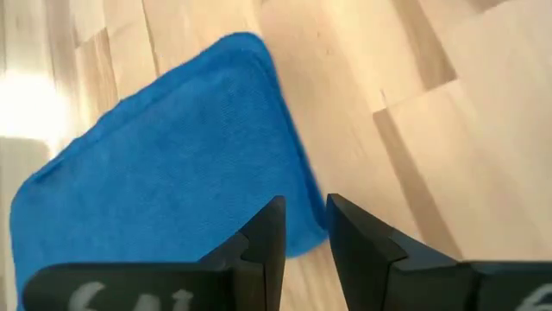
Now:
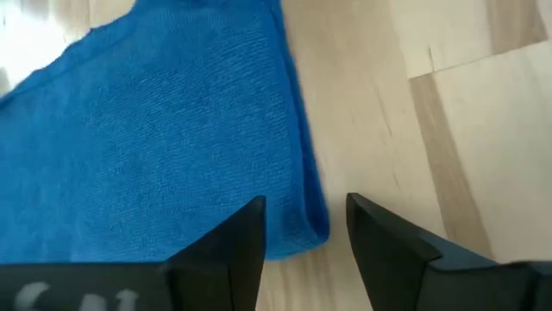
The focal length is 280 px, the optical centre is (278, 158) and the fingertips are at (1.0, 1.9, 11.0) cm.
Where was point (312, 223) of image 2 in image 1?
[319, 222]
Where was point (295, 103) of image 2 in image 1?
[292, 140]
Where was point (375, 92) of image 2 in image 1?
[350, 126]
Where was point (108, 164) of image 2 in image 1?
[150, 205]
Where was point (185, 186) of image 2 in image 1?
[217, 212]
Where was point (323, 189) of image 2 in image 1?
[322, 199]
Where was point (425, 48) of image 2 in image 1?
[379, 90]
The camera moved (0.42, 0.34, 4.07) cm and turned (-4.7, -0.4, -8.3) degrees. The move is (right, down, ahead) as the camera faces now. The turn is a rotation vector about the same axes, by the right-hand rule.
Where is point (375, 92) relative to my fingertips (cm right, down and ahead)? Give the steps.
Match in image 1: (350, 126)
Lens distortion: small
Without the rotation = (350, 126) rotated by (4.7, 0.4, 8.3) degrees = (359, 114)
Parallax in y = 114 - 92 = 22 px
Pixels from centre = 114 - 158 = -44 px
Depth = (focal length * move down - pixels from centre * move ahead) / parallax = (280 * 0.34 - (-44) * 4.07) / 22 = (95.2 - (-179.08)) / 22 = 274.28 / 22 = 12.5 cm
Right of the camera = (x - centre x) * depth / focal length = (375 - 278) * 12.5 / 280 = 4.3 cm
Down from the camera = (y - centre y) * depth / focal length = (92 - 158) * 12.5 / 280 = -2.9 cm
From the fingertips = (right, down, depth) - fingertips = (4.3, -2.9, 12.5) - (1.0, 1.9, 11.0) = (3.3, -4.8, 1.5) cm
Between the fingers? no
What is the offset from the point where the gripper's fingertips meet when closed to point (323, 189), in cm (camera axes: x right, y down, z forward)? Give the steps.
Match in image 1: (322, 199)
Lens distortion: small
Without the rotation = (322, 199) rotated by (4.7, 0.4, 8.3) degrees = (319, 182)
Parallax in y = 182 - 189 = -7 px, too small to triangulate
Estimated depth ≈ 12.2 cm
Right of the camera = (x - centre x) * depth / focal length = (323 - 278) * 12.2 / 280 = 2.0 cm
Down from the camera = (y - centre y) * depth / focal length = (189 - 158) * 12.2 / 280 = 1.4 cm
From the fingertips = (right, down, depth) - fingertips = (2.0, 1.4, 12.2) - (1.0, 1.9, 11.0) = (1.0, -0.5, 1.2) cm
Between the fingers? maybe
